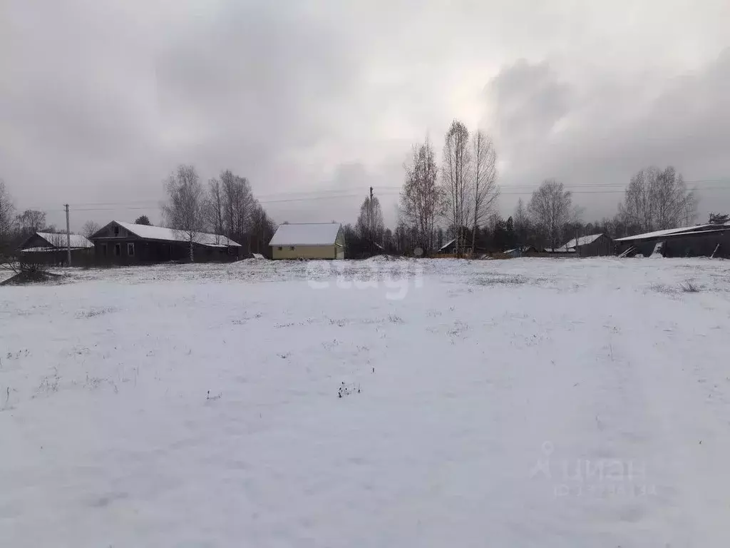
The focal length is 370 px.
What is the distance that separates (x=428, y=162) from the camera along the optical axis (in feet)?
138

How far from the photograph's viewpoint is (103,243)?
149 feet

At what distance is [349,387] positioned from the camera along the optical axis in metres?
5.22

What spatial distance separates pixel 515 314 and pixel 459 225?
104 feet

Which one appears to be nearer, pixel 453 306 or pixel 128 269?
pixel 453 306

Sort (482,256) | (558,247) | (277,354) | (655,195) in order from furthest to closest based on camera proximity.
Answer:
(558,247) → (655,195) → (482,256) → (277,354)

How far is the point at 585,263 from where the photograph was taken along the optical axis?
93.4 feet

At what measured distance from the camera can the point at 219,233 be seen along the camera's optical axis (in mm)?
51188

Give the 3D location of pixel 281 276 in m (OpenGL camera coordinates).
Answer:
(-4.75, -0.14, -21.12)

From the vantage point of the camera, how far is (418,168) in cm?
4209

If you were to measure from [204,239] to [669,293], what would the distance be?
5043cm

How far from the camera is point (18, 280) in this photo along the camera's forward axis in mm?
19438

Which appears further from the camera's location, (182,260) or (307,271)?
(182,260)

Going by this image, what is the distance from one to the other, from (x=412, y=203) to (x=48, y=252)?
42923 millimetres

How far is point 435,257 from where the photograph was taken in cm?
3916

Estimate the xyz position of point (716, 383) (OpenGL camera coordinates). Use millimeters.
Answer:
(4753, -1478, -4988)

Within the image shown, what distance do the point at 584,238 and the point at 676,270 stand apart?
57.6 metres

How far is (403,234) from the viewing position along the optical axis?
6838cm

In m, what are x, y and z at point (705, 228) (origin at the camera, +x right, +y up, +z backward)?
(35.41, 4.71, -38.41)

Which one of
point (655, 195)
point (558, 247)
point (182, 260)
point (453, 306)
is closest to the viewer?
point (453, 306)

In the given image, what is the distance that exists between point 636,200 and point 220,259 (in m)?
66.4

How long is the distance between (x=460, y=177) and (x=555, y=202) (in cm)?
3636

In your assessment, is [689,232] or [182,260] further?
[182,260]
